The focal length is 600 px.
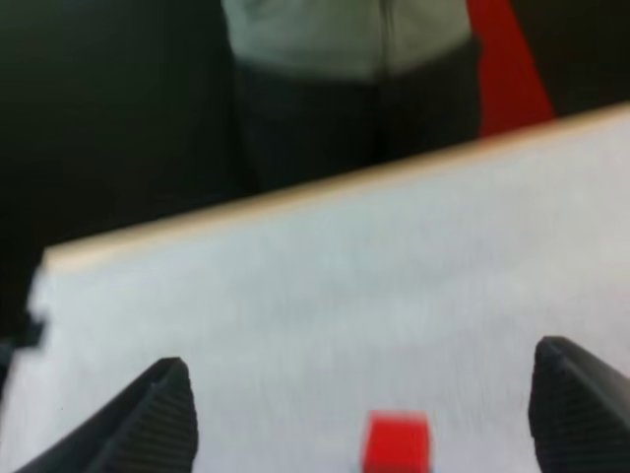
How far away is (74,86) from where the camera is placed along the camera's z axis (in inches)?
36.99

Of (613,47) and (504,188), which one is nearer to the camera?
(504,188)

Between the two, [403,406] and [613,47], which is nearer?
[403,406]

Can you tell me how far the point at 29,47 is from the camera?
35.88 inches

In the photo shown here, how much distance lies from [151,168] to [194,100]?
0.152 metres

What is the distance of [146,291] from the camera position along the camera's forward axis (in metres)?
0.528

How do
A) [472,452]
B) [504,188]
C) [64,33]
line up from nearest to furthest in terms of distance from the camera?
[472,452]
[504,188]
[64,33]

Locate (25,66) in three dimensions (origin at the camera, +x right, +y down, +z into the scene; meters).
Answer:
(-0.466, -0.278, 0.929)

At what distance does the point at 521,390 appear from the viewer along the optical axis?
40.9 centimetres

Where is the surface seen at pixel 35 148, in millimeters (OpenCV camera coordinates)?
(-489, -166, 1013)

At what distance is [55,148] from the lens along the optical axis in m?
1.009

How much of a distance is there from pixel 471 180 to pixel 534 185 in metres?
0.052

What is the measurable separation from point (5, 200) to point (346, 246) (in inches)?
32.62

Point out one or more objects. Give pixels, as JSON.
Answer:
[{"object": "red cube", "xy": [396, 441]}]

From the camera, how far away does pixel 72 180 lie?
3.418ft

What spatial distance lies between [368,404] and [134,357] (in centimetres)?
19.9

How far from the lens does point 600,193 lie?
49.2 cm

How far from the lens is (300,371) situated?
46.1 cm
